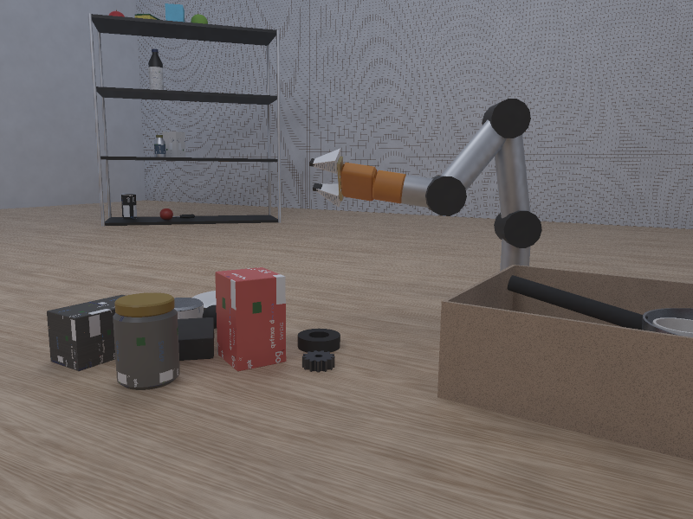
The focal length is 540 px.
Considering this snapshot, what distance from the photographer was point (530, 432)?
575mm

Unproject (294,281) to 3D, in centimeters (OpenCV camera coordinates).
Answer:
(-12.6, 5.3, 131.1)

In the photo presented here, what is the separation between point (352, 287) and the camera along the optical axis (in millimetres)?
1253

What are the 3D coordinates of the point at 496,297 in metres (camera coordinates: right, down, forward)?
(0.224, 0.058, 0.812)

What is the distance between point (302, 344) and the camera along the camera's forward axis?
81.6cm

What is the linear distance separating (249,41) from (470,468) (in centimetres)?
262.4

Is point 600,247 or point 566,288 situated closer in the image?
point 566,288

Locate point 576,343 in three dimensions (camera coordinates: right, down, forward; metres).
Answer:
(0.238, 0.087, 0.563)

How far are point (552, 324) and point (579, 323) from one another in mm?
27

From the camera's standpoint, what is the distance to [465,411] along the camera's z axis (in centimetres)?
62.2

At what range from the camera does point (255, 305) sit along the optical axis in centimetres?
73.3

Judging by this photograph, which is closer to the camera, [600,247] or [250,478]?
[250,478]

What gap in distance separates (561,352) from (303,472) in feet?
0.96

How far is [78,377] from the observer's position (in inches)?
27.84

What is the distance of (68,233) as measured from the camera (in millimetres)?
2176

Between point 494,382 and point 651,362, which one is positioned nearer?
point 651,362

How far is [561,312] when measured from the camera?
85.3cm

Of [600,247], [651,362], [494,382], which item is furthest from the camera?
[600,247]

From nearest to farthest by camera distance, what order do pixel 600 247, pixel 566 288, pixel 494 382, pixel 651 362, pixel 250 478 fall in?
pixel 250 478
pixel 651 362
pixel 494 382
pixel 566 288
pixel 600 247

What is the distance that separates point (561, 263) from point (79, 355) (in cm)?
133.4

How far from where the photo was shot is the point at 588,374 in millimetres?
561

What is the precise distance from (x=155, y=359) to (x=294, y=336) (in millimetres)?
271

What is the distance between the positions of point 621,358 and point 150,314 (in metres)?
0.52
